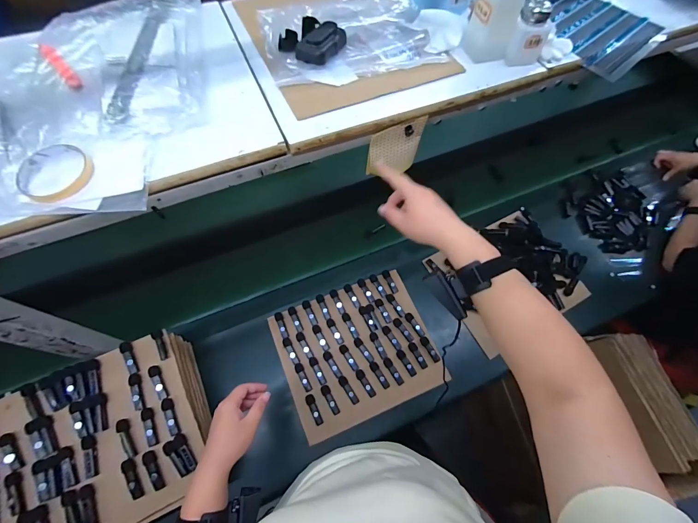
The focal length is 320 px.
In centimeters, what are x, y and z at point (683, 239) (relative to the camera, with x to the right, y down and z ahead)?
(89.9, -5.9, 86.5)

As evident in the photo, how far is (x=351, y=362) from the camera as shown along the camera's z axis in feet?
2.451

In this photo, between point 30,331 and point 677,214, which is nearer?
point 30,331

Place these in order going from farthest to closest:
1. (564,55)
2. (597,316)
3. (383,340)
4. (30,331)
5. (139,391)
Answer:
1. (597,316)
2. (383,340)
3. (139,391)
4. (564,55)
5. (30,331)

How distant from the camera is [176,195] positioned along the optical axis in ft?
1.433

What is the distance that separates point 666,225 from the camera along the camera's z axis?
1.008 metres

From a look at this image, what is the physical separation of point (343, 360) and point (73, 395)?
0.515 m

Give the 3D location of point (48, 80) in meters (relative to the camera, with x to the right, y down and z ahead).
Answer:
(-0.435, -0.262, 0.466)

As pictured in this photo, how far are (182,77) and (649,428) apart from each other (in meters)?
1.236

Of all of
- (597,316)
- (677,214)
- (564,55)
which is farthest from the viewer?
(677,214)

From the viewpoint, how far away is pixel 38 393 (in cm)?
58.3

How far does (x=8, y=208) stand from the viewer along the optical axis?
37.8 centimetres

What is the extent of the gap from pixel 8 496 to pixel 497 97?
3.435 ft

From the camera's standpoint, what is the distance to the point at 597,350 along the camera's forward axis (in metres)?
0.889

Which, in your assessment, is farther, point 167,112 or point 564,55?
point 564,55

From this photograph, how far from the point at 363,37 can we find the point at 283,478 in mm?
885

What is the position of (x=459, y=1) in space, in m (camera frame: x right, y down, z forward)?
(0.187, -0.441, 0.544)

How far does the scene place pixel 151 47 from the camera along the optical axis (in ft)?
1.664

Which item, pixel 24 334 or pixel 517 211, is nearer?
pixel 24 334

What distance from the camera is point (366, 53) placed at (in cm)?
53.4

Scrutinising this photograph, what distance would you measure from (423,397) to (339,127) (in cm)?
59.1

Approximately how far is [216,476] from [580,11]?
3.290 ft

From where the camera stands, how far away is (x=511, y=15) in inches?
19.04
